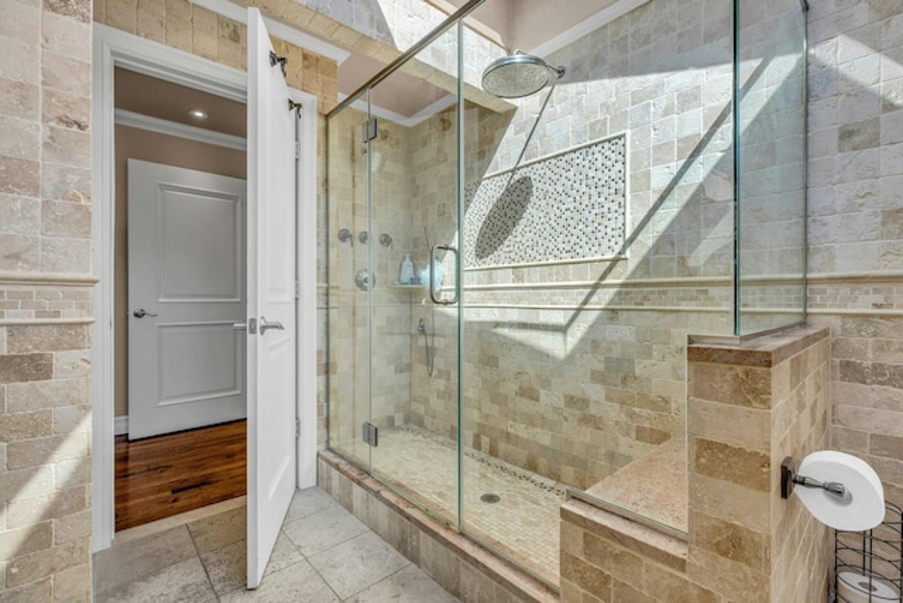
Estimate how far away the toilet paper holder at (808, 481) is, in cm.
85.0
